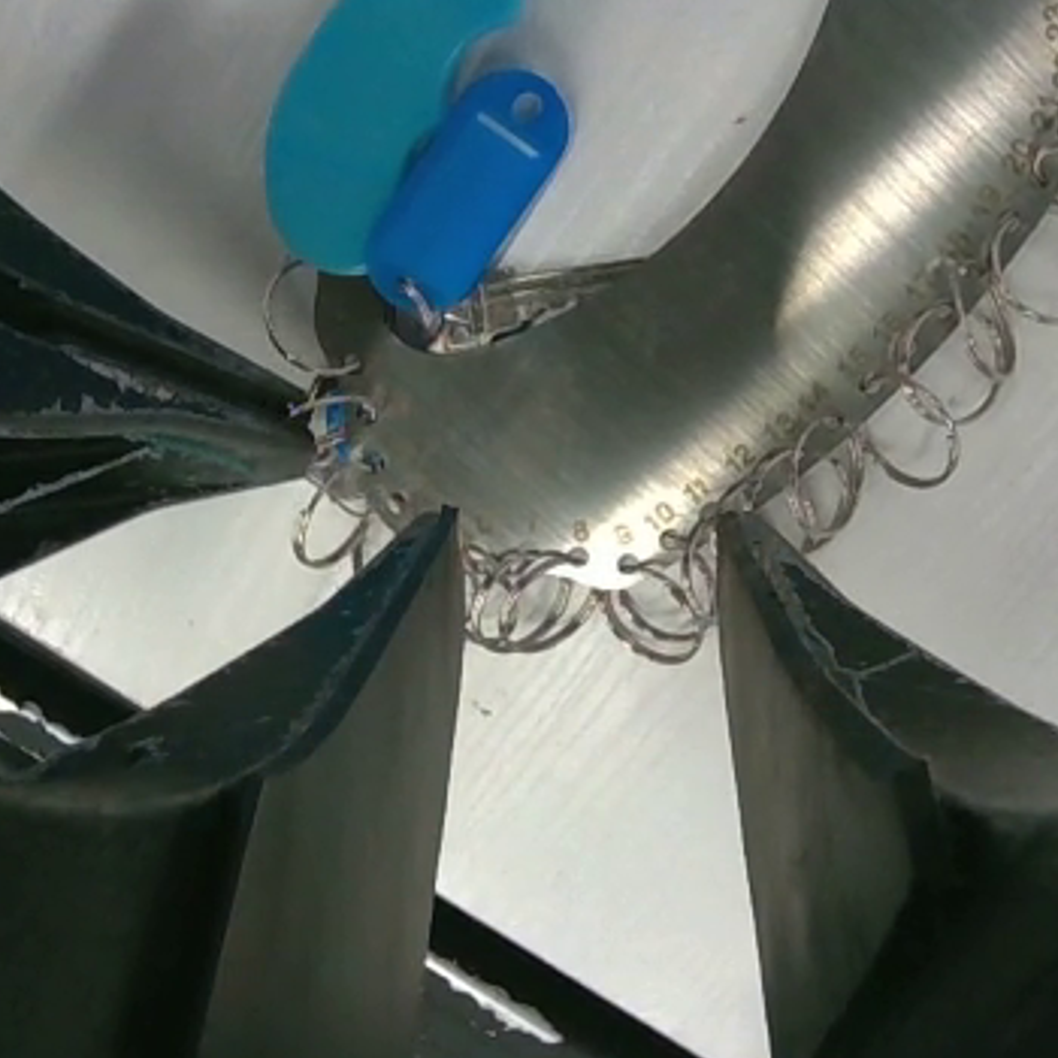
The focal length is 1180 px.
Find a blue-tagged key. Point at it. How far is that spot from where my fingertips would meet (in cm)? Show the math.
Where the fingertips would meet: pixel (589, 533), depth ≈ 14.9 cm
Blue-tagged key: pixel (488, 167), depth ≈ 21.1 cm
Ahead = object depth − fingertip depth = 21.1 − 14.9 = 6.2 cm
Right of the fingertips ≈ -1.9 cm
Down from the fingertips ≈ -5.8 cm
Total distance = √(ahead² + right² + down²) = √(6.2² + (-1.9)² + (-5.8)²) = 8.7 cm
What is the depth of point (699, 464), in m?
0.23
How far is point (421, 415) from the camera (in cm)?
23.1
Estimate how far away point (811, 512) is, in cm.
22.9
